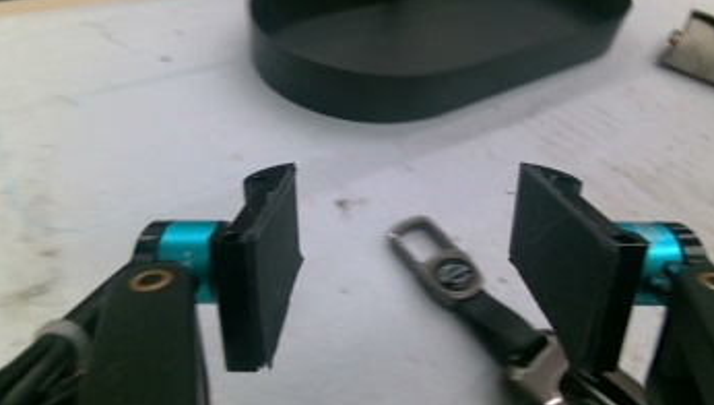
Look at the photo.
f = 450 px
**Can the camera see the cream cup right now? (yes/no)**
no

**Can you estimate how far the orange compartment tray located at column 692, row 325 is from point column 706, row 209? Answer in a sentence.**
I don't see any orange compartment tray in this image.

